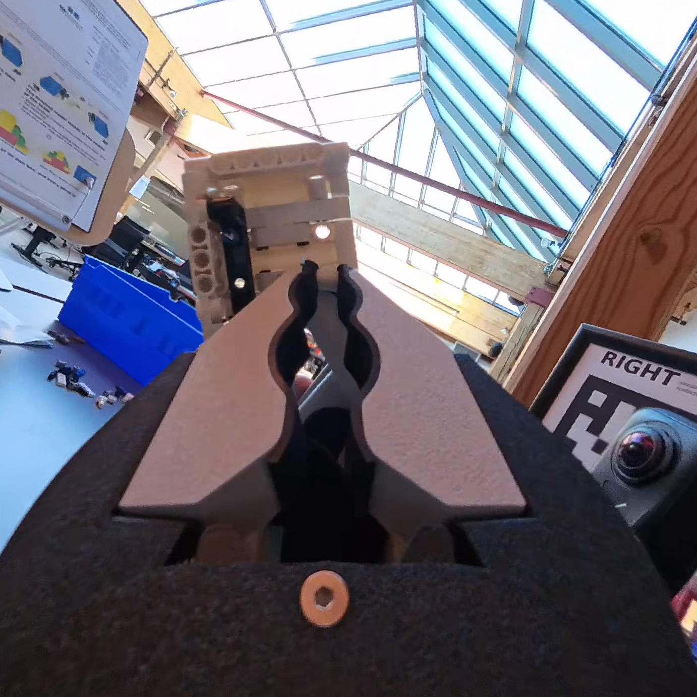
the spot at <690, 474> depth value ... 15.2 cm
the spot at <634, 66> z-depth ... 334.8 cm
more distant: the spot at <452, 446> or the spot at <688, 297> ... the spot at <688, 297>
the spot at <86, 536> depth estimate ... 6.0 cm
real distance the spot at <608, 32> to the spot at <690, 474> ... 487.2 cm
